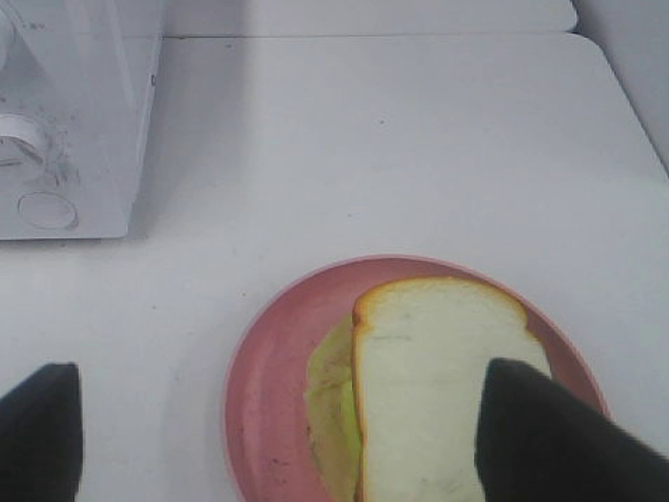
the round button at 42,208, width
A: 4.0 in
B: 1.4 in
C: 2.4 in
B: 1.4 in
Distance of the round button at 42,208 from the lens?
A: 37.1 in
B: 54.2 in
C: 17.5 in
D: 25.5 in
C: 17.5 in
